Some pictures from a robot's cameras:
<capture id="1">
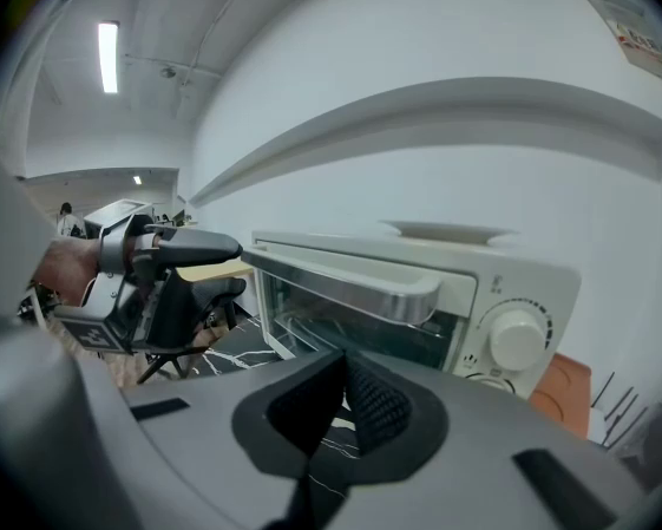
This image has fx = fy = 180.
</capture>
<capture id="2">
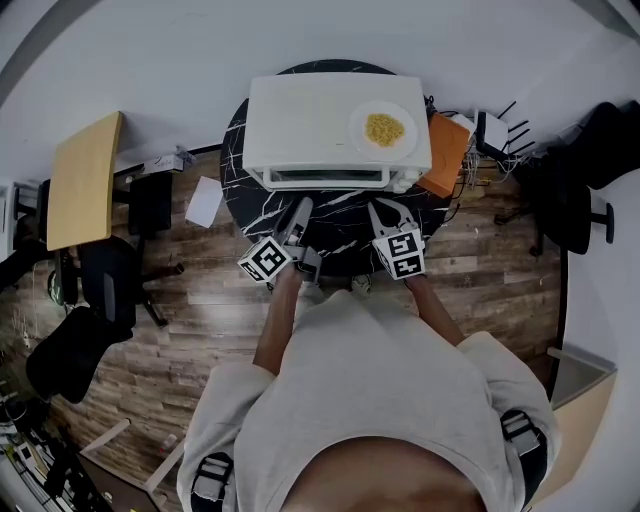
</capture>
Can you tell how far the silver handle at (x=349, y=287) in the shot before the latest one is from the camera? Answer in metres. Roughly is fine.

about 0.13 m

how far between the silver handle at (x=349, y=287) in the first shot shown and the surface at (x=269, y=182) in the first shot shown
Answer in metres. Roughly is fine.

about 1.28 m

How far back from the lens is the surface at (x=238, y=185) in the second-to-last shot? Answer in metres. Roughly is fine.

about 1.50 m

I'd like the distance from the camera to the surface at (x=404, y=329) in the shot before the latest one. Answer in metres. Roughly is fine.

about 0.16 m

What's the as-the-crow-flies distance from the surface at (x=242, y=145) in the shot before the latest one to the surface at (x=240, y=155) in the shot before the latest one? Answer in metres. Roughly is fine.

about 0.07 m

